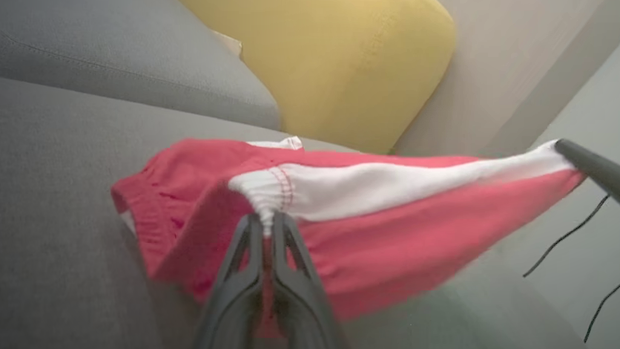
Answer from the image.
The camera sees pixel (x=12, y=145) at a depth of 222 millimeters.
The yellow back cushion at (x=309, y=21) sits 851 millimeters from the camera.
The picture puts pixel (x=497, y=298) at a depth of 443 millimeters.
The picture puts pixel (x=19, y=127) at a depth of 243 millimeters.
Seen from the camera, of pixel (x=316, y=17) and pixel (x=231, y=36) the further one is pixel (x=231, y=36).
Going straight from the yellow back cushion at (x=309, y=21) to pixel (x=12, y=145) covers 737 millimeters.
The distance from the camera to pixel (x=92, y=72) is 515 millimeters.
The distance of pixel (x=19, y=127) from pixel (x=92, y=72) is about 318 millimeters.
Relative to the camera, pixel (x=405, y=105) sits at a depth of 904 millimeters.
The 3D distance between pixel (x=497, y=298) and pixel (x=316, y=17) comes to 671 millimeters.
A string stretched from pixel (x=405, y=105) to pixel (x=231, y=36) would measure 544 millimeters.
